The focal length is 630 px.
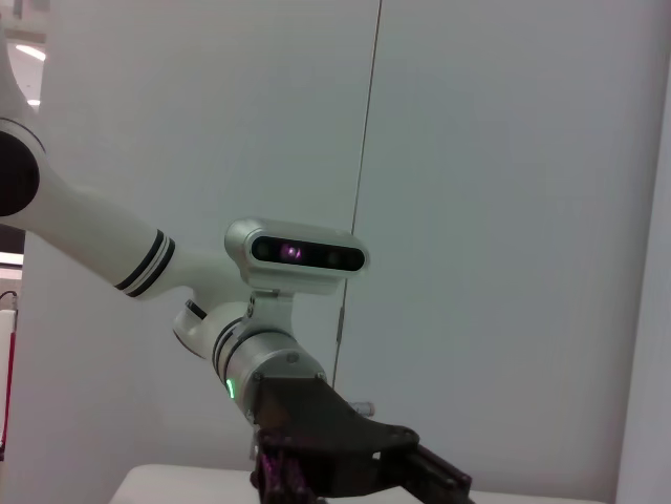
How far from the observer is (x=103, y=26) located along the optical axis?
2.380ft

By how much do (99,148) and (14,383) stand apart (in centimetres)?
28.6

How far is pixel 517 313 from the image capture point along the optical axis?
2.531ft

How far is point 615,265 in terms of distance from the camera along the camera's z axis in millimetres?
776

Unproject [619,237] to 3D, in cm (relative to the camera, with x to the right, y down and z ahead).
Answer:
(33.5, -2.0, 77.5)

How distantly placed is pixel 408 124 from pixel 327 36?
139 mm

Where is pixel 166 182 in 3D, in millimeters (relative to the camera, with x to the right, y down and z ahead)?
(-204, -83, 737)

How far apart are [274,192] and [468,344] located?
29.6 centimetres

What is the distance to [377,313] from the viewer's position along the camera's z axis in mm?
760

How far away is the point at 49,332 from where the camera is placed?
28.92 inches

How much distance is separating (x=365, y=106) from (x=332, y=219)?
0.139m

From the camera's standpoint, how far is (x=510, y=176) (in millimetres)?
765

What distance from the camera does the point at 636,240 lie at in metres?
0.777

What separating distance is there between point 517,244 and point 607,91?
0.211 m

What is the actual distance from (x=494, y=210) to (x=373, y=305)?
0.184 metres

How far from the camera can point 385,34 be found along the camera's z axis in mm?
749

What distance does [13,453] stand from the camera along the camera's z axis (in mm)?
737

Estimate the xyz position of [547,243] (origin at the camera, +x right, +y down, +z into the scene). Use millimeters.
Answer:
(248, -13, 771)
